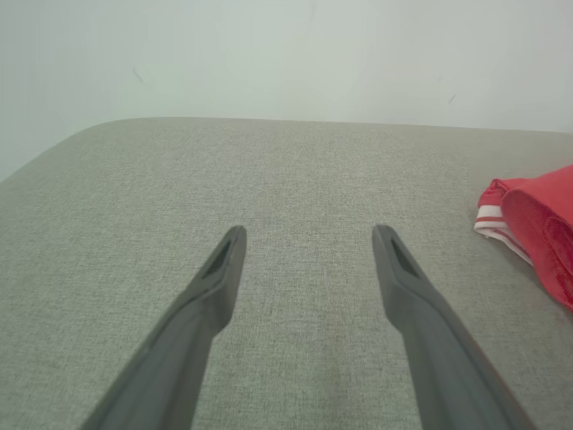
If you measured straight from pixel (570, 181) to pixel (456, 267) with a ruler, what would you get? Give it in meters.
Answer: 0.104
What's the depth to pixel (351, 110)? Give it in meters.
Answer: 0.623
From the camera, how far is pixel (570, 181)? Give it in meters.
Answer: 0.209
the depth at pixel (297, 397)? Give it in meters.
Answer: 0.159
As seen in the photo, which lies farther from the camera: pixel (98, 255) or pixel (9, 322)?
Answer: pixel (98, 255)
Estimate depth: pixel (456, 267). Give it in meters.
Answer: 0.213
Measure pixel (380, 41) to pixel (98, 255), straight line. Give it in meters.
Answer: 0.556
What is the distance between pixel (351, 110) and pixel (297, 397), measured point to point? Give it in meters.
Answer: 0.567
